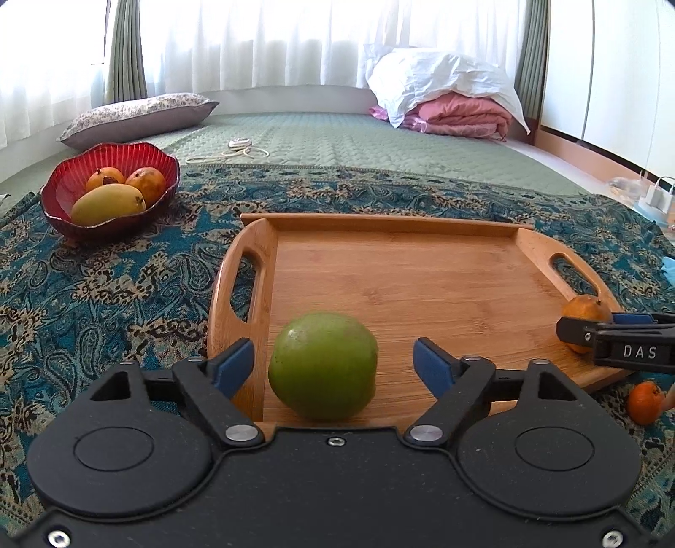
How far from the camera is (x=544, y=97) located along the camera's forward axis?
1264mm

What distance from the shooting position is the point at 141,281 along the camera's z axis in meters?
0.258

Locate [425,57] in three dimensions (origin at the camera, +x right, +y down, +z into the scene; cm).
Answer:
(40.2, -93.4, 114.2)

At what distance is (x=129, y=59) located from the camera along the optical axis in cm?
104.1

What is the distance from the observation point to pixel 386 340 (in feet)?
0.717

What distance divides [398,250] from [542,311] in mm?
161

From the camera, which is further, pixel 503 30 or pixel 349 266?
pixel 503 30

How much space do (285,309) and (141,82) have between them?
5.393 ft

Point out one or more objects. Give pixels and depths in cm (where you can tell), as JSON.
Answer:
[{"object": "green fruit", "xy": [323, 366], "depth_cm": 13.6}, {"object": "small orange fruit", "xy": [644, 401]}, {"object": "wooden tray", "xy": [405, 270], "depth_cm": 29.2}, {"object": "red bowl", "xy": [63, 184]}]

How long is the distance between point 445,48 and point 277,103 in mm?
953

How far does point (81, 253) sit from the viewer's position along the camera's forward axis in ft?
0.960

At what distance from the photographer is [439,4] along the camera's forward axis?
3.822 feet

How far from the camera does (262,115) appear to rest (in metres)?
1.346

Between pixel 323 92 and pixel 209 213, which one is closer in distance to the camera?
pixel 209 213

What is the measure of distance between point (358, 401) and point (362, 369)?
1.8 centimetres

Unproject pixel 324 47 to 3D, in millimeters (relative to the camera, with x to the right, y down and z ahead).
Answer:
(-55, -1076, 1282)

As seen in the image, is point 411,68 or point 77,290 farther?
point 411,68

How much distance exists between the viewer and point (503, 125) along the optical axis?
3.963ft
